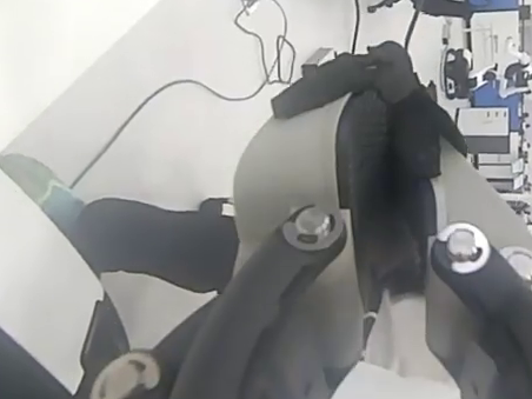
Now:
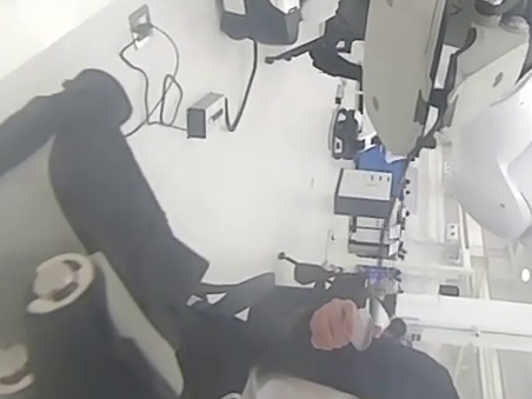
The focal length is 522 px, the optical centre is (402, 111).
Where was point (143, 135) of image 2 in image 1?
[265, 94]
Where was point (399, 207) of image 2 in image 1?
[519, 141]
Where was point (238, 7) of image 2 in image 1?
out of view
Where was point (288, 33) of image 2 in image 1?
out of view
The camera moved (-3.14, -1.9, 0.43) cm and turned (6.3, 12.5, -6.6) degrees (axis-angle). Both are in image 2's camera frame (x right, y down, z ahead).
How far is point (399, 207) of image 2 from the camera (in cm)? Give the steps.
Same point in image 1: (519, 141)
Lens distortion: small
Corrected for the turn = (519, 141) rotated by (-6.3, -12.5, 6.6) degrees = (397, 205)
Parallax in x = 397 − 399 = -2 px, too small to triangulate
Depth ≈ 577.0 cm
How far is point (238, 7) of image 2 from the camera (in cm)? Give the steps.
Same point in image 1: out of view, so can't triangulate
Depth ≈ 238.2 cm
